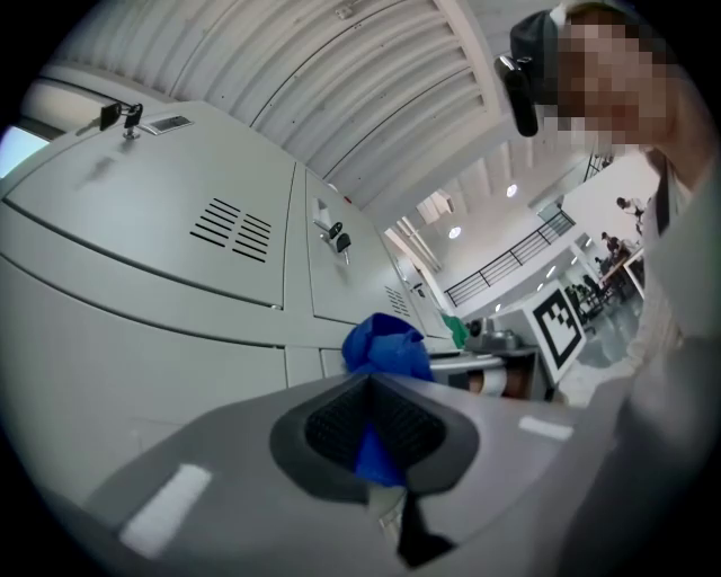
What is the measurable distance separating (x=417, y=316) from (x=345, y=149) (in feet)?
4.811

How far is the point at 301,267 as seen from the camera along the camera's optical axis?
0.562ft

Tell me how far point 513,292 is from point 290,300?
22.123 feet

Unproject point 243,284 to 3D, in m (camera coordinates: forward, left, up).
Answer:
(0.110, 0.087, 0.003)

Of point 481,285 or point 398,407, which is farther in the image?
point 481,285

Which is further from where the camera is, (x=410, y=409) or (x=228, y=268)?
(x=228, y=268)

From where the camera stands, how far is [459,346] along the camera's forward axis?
3.700ft

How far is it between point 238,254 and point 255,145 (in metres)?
0.291

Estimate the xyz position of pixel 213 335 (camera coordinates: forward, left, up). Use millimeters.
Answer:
(77, 85, -27)

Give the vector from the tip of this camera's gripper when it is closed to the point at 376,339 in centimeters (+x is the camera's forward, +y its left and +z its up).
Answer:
(1.3, -0.3, 1.5)

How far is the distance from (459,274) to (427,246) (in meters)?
1.550

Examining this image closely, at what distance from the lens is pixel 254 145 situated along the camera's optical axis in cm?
23.2

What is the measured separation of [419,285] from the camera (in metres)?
0.445

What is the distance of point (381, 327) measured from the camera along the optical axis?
0.143 meters

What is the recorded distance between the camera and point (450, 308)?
5.501 metres

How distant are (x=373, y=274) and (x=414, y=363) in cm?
23.1

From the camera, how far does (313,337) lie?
13.5cm

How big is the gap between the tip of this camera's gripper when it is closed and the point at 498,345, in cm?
10.5

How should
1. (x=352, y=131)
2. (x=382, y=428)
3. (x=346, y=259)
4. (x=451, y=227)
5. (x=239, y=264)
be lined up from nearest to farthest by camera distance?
(x=382, y=428)
(x=239, y=264)
(x=346, y=259)
(x=352, y=131)
(x=451, y=227)

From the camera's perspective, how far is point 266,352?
9.8 cm

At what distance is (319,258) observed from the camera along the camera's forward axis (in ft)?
0.682

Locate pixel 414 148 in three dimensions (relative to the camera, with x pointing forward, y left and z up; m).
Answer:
(1.255, -0.472, 1.277)

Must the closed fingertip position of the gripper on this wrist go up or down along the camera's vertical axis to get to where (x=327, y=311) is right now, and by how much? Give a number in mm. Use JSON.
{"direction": "up", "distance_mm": 30}

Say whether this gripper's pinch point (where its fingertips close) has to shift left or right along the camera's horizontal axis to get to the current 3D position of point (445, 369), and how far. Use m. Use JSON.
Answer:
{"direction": "right", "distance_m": 0.049}

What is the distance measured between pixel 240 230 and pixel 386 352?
0.161 metres

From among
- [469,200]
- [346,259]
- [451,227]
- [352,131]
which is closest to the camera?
[346,259]

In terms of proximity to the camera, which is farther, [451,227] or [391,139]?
[451,227]
